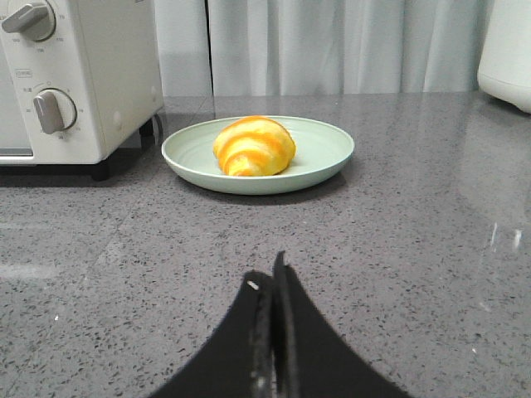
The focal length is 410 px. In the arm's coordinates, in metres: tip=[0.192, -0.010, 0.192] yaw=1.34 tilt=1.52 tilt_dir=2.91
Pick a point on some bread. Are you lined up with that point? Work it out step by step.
Bread: pixel (253, 147)
Spot straight below the gripper: below the image
Offset right in the image ≈ -0.017 m
Offset up in the image ≈ 0.267 m
Image right, in the arm's axes = (cos(yaw), sin(yaw)) = (cos(1.34), sin(1.34)) = (0.229, 0.973)
Image up, in the arm's axes = (-sin(yaw), cos(yaw)) = (-0.973, 0.229)
Move = offset right · image right + offset up · image up = -0.017 · (0.229, 0.973) + 0.267 · (-0.973, 0.229) = (-0.264, 0.045) m
New position = tip + move = (0.192, -0.010) + (-0.264, 0.045) = (-0.072, 0.035) m
Distance to move = √((-0.264)² + 0.045²) = 0.268 m
Lined up (within 0.02 m)? 0.268 ≥ 0.02, so no
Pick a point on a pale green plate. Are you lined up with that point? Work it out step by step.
Pale green plate: pixel (325, 147)
Spot straight below the gripper: below the image
Offset right in the image ≈ 0.060 m
Offset up in the image ≈ 0.343 m
Image right, in the arm's axes = (cos(yaw), sin(yaw)) = (cos(1.34), sin(1.34)) = (0.229, 0.973)
Image up, in the arm's axes = (-sin(yaw), cos(yaw)) = (-0.973, 0.229)
Move = offset right · image right + offset up · image up = 0.060 · (0.229, 0.973) + 0.343 · (-0.973, 0.229) = (-0.320, 0.137) m
New position = tip + move = (0.192, -0.010) + (-0.320, 0.137) = (-0.128, 0.127) m
Distance to move = √((-0.320)² + 0.137²) = 0.348 m
Lined up (within 0.02 m)? 0.348 ≥ 0.02, so no
